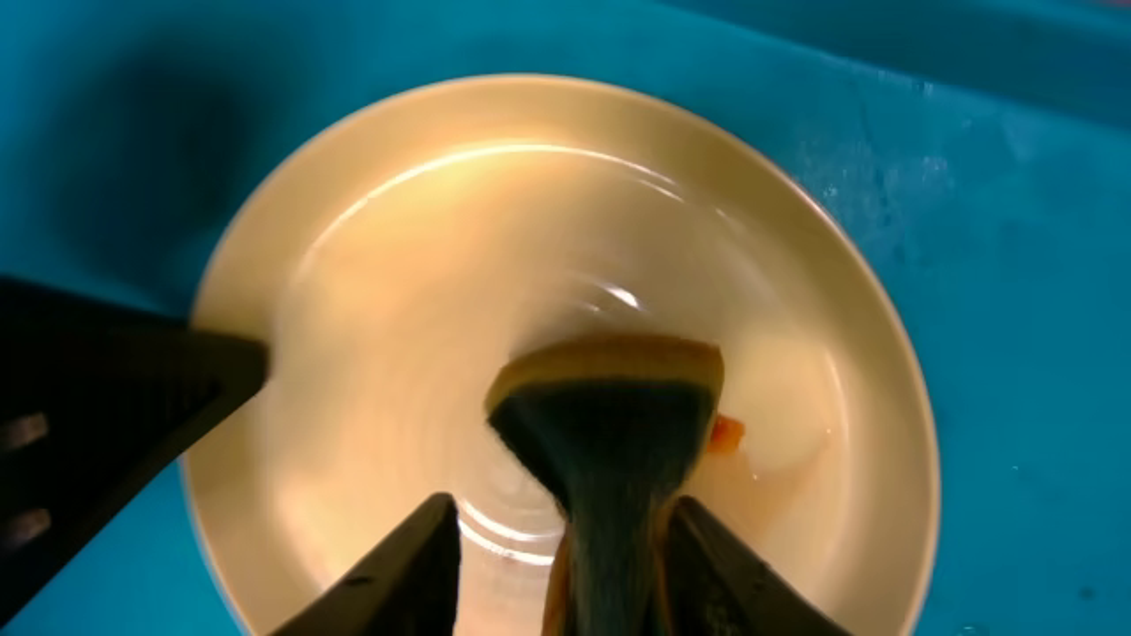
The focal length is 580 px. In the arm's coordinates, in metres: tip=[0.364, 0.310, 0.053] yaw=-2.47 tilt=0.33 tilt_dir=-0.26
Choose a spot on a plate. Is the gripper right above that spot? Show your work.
Plate: pixel (391, 265)
Going straight down, the gripper lands at: (602, 419)
Offset right in the picture ≈ -0.057 m
Offset up in the picture ≈ 0.038 m
Picture right, in the arm's axes = (cos(yaw), sin(yaw)) = (cos(-2.47), sin(-2.47)) = (-0.783, -0.622)
Picture up, in the arm's axes = (-sin(yaw), cos(yaw)) = (0.622, -0.783)
Move = offset right × picture right + offset up × picture up = -0.057 × (-0.783, -0.622) + 0.038 × (0.622, -0.783) = (0.068, 0.006) m
Target = tip + move = (0.364, 0.310) + (0.068, 0.006) = (0.432, 0.316) m
Distance to move = √(0.068² + 0.006²) = 0.068 m
Lined up (within 0.02 m)? 0.068 ≥ 0.02, so no
